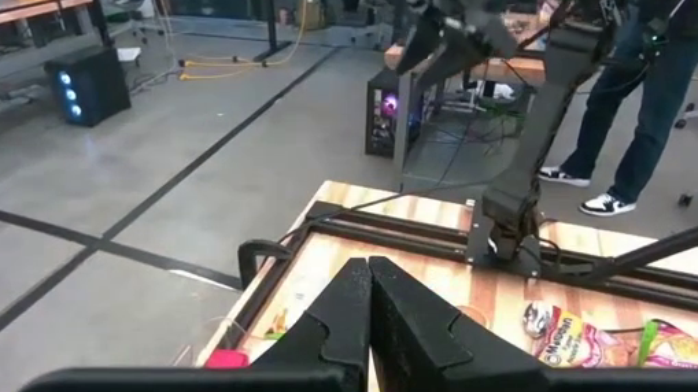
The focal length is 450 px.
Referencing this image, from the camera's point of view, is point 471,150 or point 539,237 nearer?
point 539,237

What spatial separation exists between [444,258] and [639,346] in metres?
0.322

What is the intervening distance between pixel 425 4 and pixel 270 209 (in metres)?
2.100

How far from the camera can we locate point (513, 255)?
31.40 inches

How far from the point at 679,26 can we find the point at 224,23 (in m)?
5.213

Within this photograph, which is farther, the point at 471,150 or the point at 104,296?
the point at 471,150

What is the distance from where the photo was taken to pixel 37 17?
3.239 m

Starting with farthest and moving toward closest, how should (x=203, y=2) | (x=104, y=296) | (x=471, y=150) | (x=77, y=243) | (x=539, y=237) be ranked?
(x=203, y=2), (x=471, y=150), (x=77, y=243), (x=104, y=296), (x=539, y=237)

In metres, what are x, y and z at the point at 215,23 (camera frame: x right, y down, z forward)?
(-1.757, -2.267, 5.781)

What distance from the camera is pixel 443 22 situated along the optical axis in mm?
498

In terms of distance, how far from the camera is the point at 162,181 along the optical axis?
279.6 cm

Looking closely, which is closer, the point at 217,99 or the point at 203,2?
the point at 217,99

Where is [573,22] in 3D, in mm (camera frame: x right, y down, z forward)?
(311, -240, 625)

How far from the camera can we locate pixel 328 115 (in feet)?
12.015

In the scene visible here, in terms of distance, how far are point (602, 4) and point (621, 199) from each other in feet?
7.210

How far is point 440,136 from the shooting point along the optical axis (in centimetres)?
312.2

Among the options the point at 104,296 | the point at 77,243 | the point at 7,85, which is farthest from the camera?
the point at 7,85

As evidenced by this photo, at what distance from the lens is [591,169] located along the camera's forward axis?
106.73 inches

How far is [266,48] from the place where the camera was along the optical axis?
17.420 ft

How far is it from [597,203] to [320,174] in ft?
5.304

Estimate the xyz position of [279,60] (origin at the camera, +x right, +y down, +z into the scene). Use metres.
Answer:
(-0.789, -1.515, 4.962)

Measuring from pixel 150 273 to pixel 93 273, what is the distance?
28.0 centimetres

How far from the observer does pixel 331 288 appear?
8.6 cm
